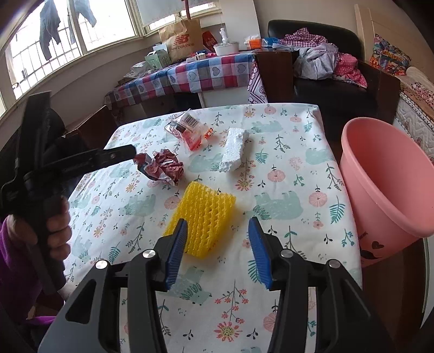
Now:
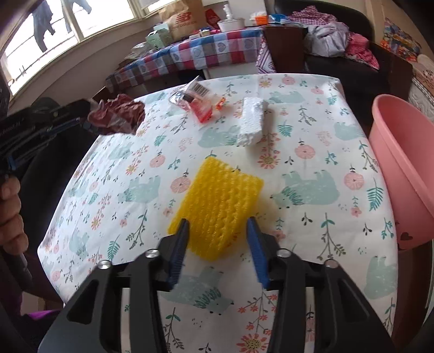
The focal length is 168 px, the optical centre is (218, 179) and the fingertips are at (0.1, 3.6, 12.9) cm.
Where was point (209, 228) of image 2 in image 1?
[193, 236]
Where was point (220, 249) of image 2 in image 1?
[201, 252]
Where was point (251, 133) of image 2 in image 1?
[230, 161]
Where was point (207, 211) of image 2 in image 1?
[194, 222]
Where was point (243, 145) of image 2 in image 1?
[224, 171]
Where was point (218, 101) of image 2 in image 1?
[207, 131]
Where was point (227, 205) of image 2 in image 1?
[209, 217]
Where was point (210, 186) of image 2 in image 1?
[195, 204]
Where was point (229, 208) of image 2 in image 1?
[211, 220]
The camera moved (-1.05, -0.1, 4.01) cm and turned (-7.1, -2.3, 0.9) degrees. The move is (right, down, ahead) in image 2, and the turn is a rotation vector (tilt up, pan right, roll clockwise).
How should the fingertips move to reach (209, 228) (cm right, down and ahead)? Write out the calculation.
Match in image 1: (193, 236)
Lens distortion: too large to triangulate
Depth ~ 12.2 cm
Right of the camera ~ -0.6 cm
Down from the camera ~ 3.7 cm
Offset = (right, down, depth) - fingertips = (-0.6, 3.7, 12.2) - (0.1, 3.6, 12.9) = (-0.7, 0.1, -0.7) cm
If I closed now, would that point be between the fingertips? yes
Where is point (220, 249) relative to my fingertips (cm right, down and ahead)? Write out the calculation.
Match in image 1: (201, 252)
Lens distortion: too large to triangulate
Depth ~ 11.7 cm
Right of the camera ~ 0.2 cm
Down from the camera ~ 5.2 cm
Offset = (right, down, depth) - fingertips = (0.2, 5.2, 11.7) - (0.1, 3.6, 12.9) = (0.1, 1.6, -1.2) cm
If I closed now, would that point be between the fingertips? maybe
